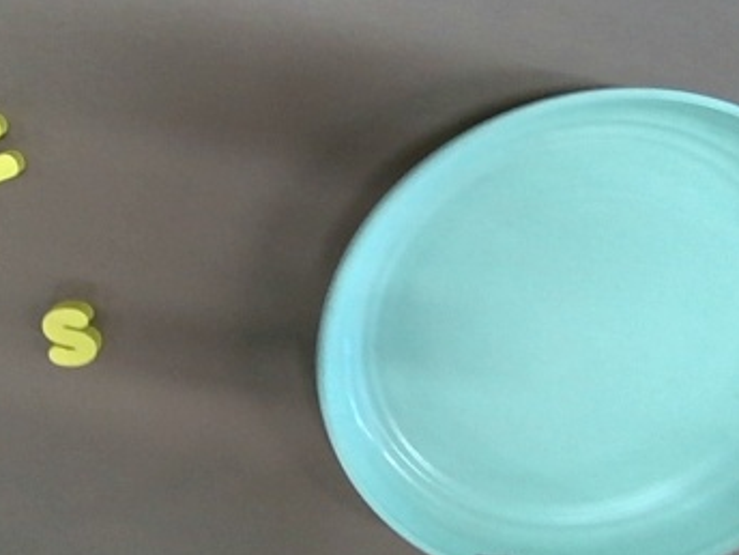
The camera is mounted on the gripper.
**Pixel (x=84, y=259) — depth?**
It's about 307 mm away.

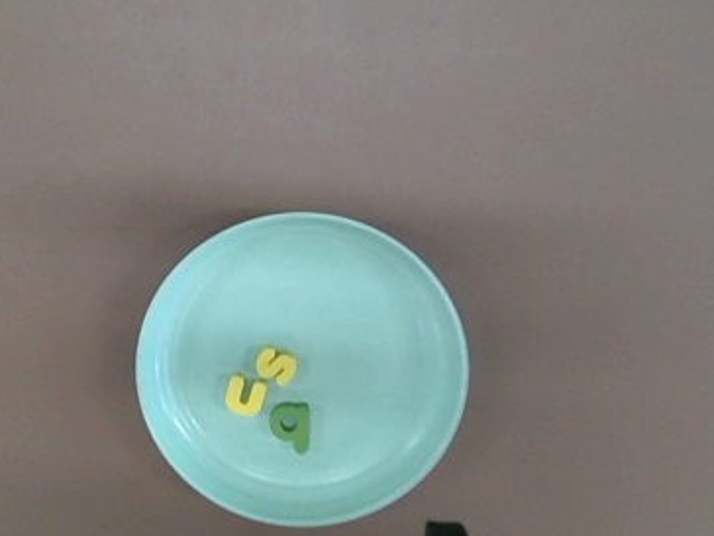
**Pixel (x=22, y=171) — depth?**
It's about 433 mm away.

